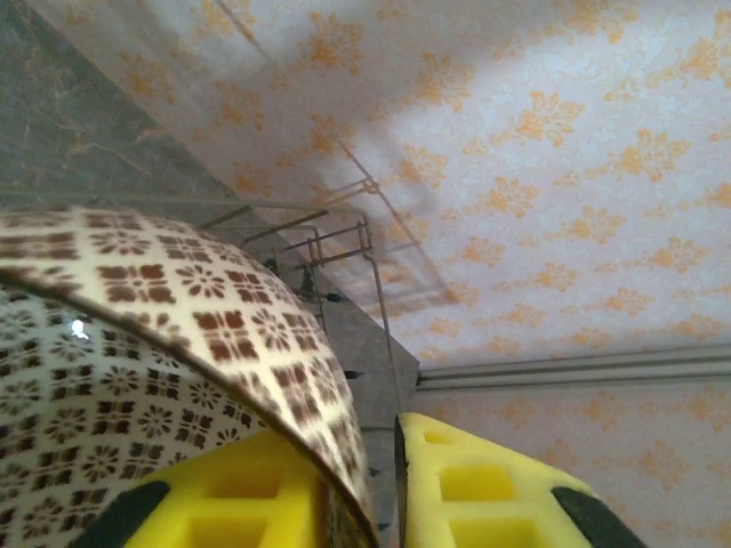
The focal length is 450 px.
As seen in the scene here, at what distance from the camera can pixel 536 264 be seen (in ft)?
1.733

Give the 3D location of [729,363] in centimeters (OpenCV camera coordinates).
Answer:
(45.9, 11.0, 55.3)

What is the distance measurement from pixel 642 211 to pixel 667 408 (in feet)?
1.017

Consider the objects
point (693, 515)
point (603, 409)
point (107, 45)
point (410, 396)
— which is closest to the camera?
point (107, 45)

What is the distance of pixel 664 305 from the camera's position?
0.533 m

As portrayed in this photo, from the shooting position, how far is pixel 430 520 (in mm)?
58

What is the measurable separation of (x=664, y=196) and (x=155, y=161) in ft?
1.640

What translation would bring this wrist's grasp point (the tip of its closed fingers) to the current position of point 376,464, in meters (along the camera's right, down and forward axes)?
(0.023, 0.240, 0.558)

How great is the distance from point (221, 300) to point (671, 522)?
65.9cm

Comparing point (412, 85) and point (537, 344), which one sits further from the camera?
point (537, 344)

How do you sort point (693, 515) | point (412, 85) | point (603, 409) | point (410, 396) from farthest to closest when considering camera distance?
point (410, 396) > point (603, 409) > point (693, 515) > point (412, 85)

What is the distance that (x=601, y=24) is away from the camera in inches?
12.31

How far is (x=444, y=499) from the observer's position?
6.3 centimetres

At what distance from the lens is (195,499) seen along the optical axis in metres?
0.063

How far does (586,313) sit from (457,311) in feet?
0.550

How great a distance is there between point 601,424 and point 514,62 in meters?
0.511

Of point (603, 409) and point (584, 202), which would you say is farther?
point (603, 409)

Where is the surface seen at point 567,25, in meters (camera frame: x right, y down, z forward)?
(0.148, -0.178, 0.318)

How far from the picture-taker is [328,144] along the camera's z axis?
45.6 cm

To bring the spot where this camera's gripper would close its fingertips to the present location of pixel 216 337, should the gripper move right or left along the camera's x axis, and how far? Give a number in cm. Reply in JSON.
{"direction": "left", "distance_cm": 2.1}

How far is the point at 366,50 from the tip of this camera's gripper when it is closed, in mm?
351

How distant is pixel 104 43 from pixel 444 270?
1.435 feet

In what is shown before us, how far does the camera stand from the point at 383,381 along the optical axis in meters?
0.703

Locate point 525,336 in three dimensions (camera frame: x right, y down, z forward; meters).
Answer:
(0.244, 0.090, 0.658)

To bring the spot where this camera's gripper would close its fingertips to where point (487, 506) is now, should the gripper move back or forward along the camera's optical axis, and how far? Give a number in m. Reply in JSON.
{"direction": "back", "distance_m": 0.034}

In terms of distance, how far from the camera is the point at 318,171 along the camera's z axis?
489mm

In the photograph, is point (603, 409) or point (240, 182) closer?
point (240, 182)
